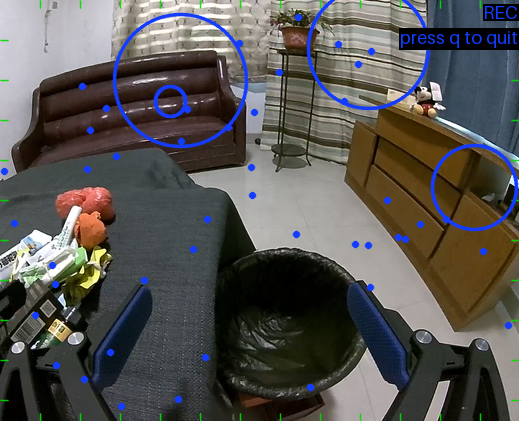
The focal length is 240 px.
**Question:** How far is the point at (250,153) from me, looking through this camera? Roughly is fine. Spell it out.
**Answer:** Two hundred seventeen centimetres.

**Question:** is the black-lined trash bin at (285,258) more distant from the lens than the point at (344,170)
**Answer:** No.

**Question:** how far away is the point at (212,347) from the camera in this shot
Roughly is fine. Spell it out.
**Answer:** Sixteen centimetres.

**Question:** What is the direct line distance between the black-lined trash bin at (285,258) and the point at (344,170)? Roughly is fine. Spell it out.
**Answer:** One hundred seventy-seven centimetres.

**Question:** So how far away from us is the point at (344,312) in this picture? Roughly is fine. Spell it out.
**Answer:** Thirty-three centimetres.

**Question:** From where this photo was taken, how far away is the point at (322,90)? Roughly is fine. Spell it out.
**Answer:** One hundred eighty-two centimetres.

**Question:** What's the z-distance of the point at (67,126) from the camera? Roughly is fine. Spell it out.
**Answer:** One hundred fifty-one centimetres.

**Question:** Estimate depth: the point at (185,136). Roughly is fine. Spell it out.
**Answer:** One hundred sixty-two centimetres.

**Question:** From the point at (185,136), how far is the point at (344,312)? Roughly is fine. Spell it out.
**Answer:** One hundred sixty centimetres.

